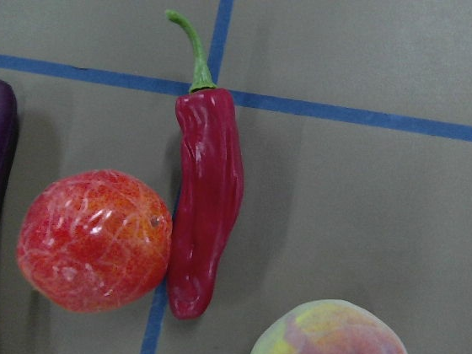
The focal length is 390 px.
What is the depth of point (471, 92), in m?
0.25
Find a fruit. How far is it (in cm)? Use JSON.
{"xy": [94, 244], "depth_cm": 18.4}
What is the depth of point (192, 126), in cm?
22.9
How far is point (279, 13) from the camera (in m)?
0.27
